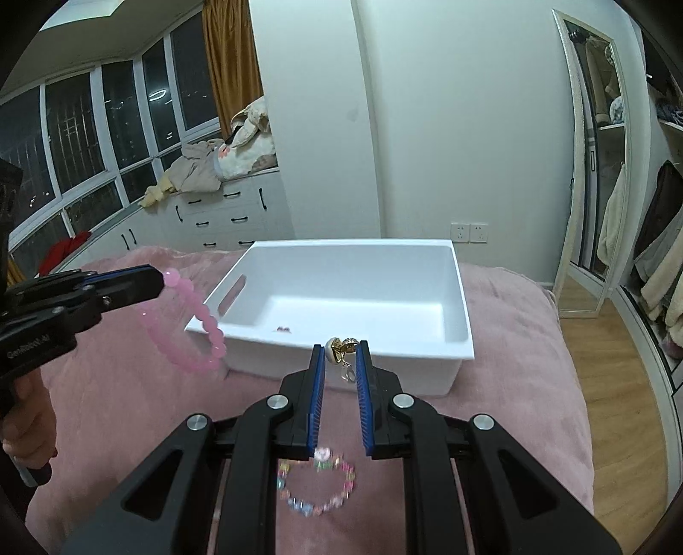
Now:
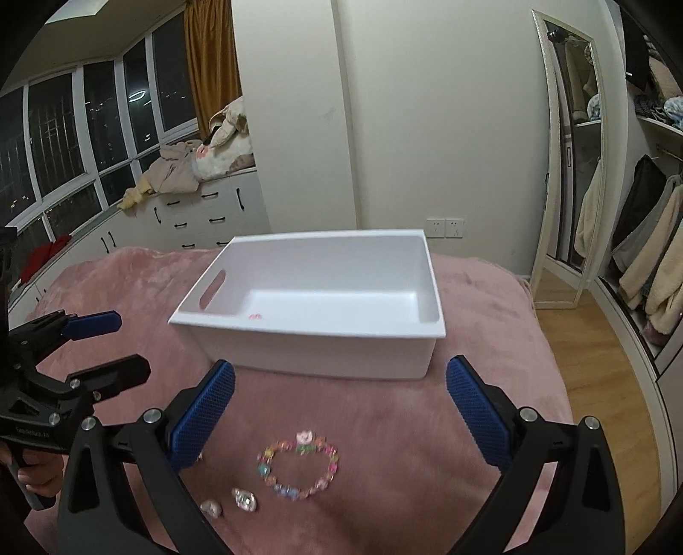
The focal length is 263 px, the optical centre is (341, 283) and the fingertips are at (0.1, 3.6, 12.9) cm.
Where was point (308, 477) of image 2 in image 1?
[323, 494]
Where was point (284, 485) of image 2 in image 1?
[297, 500]
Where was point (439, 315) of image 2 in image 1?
[467, 335]
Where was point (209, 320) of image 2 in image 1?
[227, 330]
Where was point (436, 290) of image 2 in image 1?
[465, 307]
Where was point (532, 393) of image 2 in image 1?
[555, 416]
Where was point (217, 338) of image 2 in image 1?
[235, 348]
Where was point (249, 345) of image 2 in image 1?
[269, 357]
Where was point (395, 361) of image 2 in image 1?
[419, 379]
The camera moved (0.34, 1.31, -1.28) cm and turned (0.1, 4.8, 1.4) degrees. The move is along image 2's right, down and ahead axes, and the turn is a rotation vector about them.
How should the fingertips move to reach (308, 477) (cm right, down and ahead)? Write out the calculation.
Same point in image 1: (323, 494)
Lens distortion: too large to triangulate
Depth by eye ≈ 19.5 cm
Right of the camera ≈ -3.0 cm
Down from the camera ≈ 18.1 cm
From the fingertips = (right, down, depth) − fingertips = (-3.0, 18.1, 19.5) − (0.1, 3.6, 12.9) = (-3.1, 14.5, 6.6) cm
Between the fingers? no
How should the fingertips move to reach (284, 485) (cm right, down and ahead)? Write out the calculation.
Same point in image 1: (297, 500)
Lens distortion: too large to triangulate
Depth by eye ≈ 18.9 cm
Right of the camera ≈ -5.4 cm
Down from the camera ≈ 19.1 cm
From the fingertips = (right, down, depth) − fingertips = (-5.4, 19.1, 18.9) − (0.1, 3.6, 12.9) = (-5.5, 15.5, 6.0) cm
Between the fingers? no
